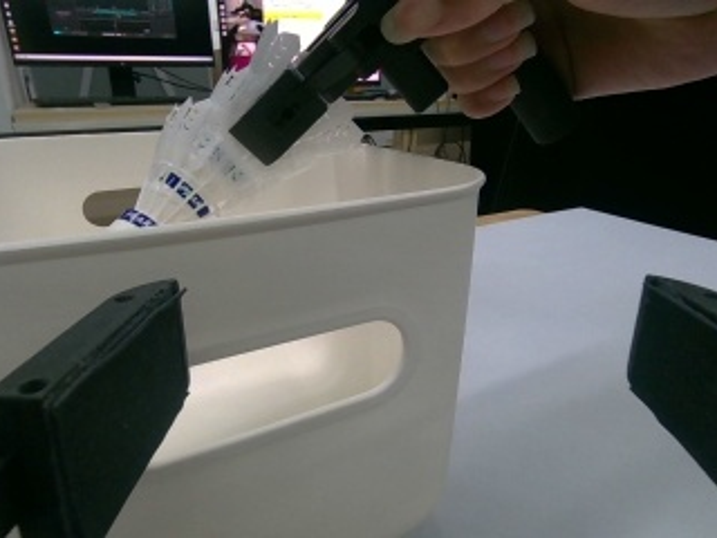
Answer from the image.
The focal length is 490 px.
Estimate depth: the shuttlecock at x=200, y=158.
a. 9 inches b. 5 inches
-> a. 9 inches
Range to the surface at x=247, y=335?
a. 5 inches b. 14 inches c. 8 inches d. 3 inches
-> a. 5 inches
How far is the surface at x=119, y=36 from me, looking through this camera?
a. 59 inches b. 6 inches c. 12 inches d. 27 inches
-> a. 59 inches
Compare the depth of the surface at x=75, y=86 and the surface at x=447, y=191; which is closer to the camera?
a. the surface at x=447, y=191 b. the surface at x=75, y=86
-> a. the surface at x=447, y=191
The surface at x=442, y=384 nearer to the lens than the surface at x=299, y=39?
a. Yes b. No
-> a. Yes
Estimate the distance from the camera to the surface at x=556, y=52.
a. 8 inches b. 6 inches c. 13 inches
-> a. 8 inches
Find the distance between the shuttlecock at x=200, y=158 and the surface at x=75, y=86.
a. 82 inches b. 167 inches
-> a. 82 inches
